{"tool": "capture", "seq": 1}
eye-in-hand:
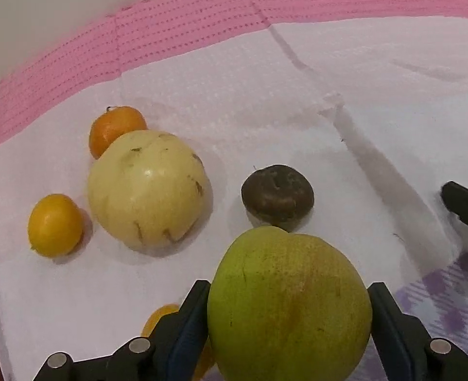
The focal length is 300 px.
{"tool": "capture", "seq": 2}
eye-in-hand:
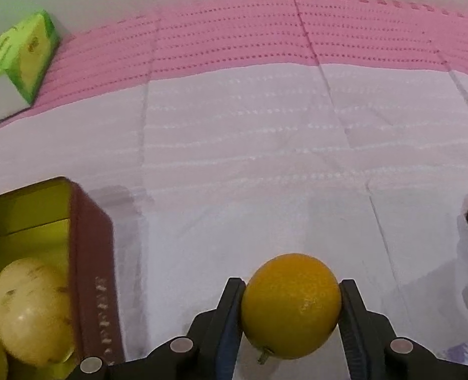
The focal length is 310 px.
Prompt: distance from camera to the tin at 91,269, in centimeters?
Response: about 14.8cm

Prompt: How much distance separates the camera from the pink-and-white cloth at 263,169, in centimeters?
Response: about 20.1cm

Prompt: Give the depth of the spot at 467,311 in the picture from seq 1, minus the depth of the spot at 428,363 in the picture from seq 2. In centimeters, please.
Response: 5.5cm

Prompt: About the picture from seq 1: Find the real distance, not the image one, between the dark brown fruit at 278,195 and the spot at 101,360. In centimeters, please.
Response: about 10.4cm

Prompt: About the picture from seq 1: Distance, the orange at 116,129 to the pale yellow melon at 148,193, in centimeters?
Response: about 6.0cm

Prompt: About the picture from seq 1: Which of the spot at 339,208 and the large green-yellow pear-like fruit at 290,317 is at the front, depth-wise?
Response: the large green-yellow pear-like fruit at 290,317

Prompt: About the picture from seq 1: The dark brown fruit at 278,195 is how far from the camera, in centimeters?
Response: about 14.1cm

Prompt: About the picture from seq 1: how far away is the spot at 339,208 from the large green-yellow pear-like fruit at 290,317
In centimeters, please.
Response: about 9.4cm

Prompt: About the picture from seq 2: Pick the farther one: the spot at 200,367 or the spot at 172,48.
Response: the spot at 172,48

